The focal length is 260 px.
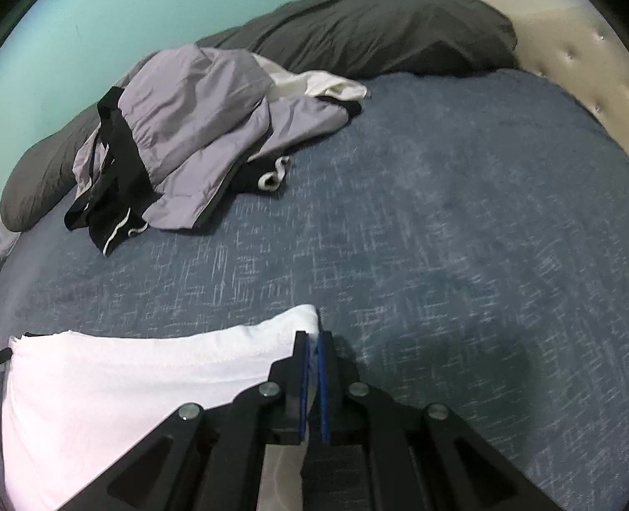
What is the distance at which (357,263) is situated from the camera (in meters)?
0.159

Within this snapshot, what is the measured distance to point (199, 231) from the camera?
0.685 ft

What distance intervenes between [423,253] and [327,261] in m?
0.063

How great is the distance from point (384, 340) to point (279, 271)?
0.264ft

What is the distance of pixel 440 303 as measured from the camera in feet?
0.427

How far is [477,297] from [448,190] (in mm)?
100

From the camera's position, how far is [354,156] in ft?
0.775

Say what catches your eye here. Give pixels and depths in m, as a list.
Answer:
- jacket (188, 133): 0.246 m
- bedspread (459, 237): 0.157 m

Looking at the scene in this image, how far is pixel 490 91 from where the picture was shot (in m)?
0.327

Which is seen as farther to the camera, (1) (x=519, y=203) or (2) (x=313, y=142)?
(2) (x=313, y=142)

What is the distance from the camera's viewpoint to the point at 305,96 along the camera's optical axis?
1.002 feet

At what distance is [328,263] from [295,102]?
24.2 cm

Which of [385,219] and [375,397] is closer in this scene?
[375,397]

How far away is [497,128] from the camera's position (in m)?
0.246

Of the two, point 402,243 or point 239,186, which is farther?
point 239,186

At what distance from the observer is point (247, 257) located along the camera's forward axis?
0.181 metres

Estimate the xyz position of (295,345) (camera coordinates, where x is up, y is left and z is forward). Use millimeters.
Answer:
(-40, 8, 109)

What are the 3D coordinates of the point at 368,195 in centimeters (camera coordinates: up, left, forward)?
(4.9, -4.3, 19.9)
